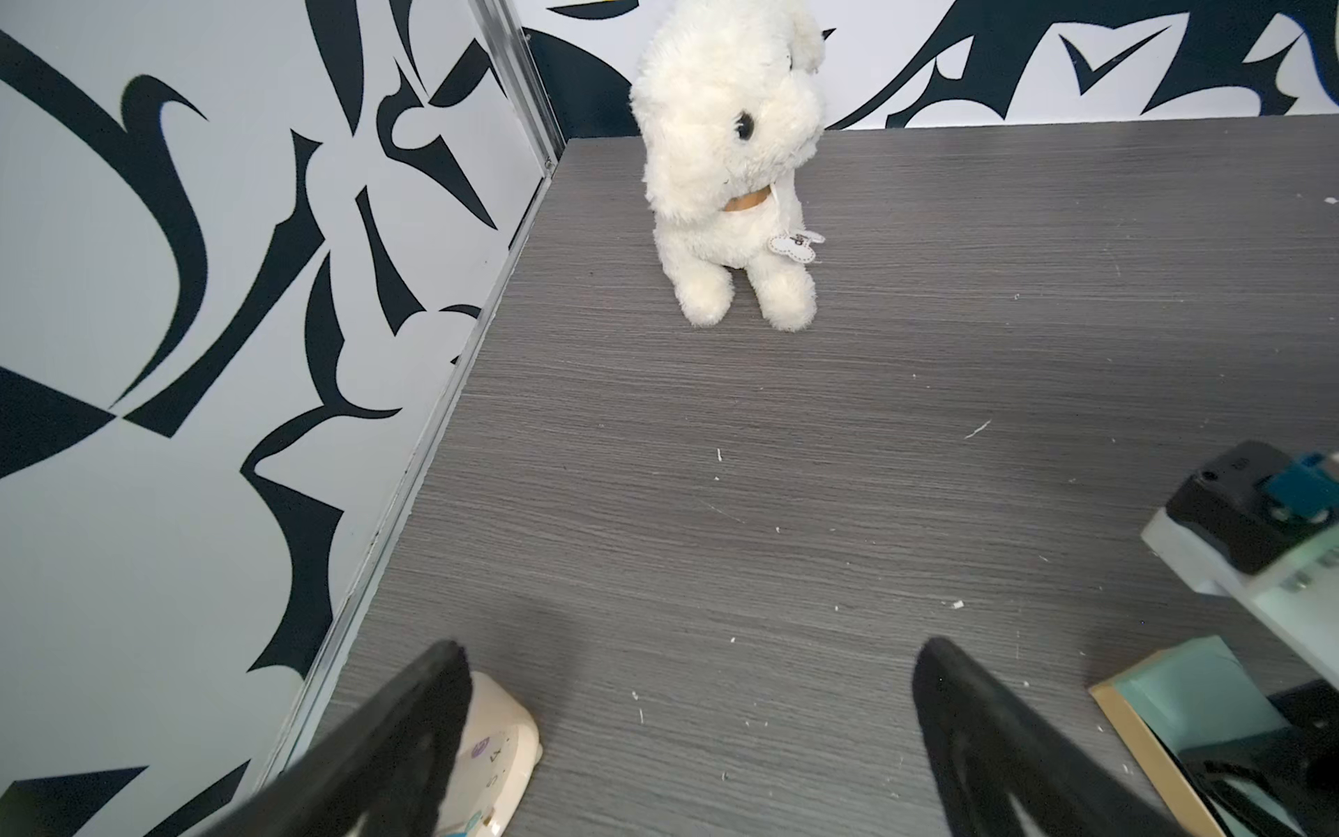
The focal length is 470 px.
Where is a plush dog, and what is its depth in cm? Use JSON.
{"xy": [727, 100], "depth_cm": 25.4}
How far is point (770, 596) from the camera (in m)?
0.305
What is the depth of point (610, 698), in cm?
29.1
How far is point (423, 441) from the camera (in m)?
0.466
